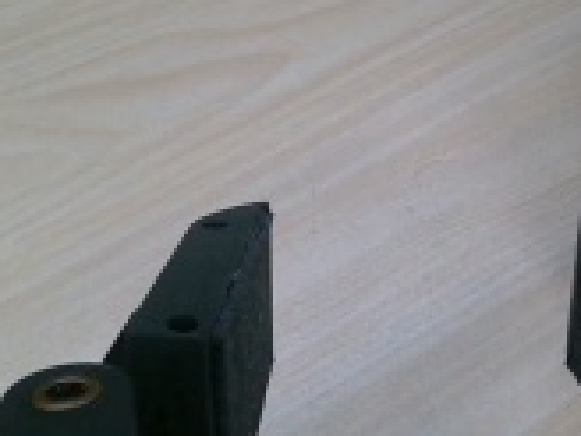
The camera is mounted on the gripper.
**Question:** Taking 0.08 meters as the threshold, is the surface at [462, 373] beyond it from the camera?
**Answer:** Yes.

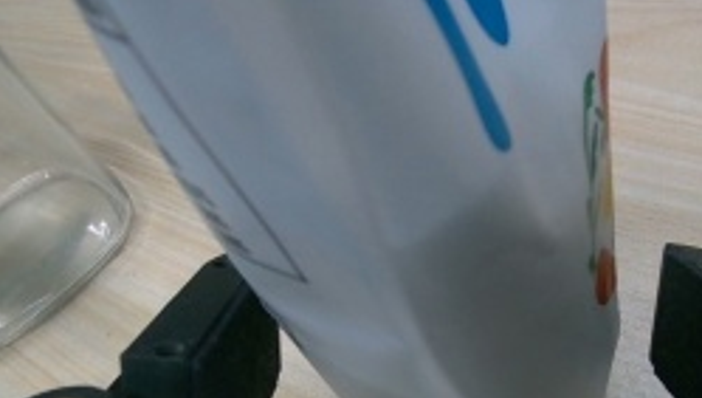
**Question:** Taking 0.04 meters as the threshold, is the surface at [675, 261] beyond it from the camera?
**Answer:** Yes.

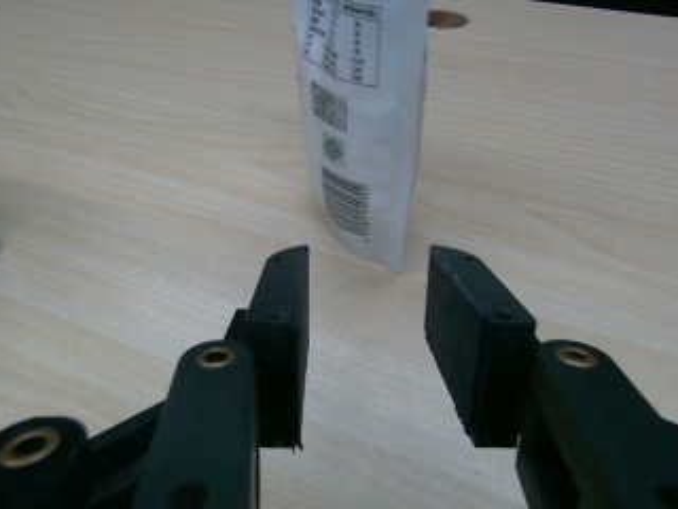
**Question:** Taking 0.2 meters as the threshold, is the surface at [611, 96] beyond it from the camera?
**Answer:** Yes.

